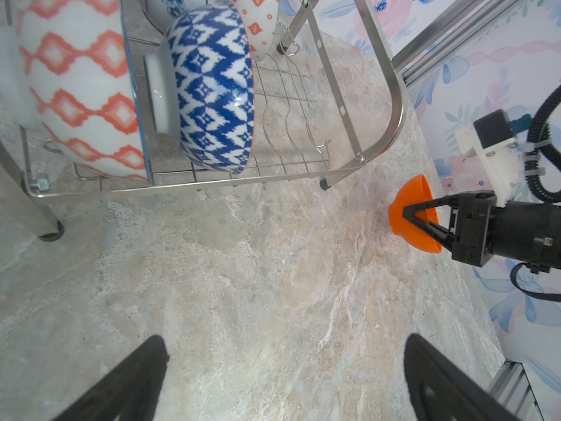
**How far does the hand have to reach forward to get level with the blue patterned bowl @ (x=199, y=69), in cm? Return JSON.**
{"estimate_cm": 10.0}

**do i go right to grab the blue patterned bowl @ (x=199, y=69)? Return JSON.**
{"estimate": false}

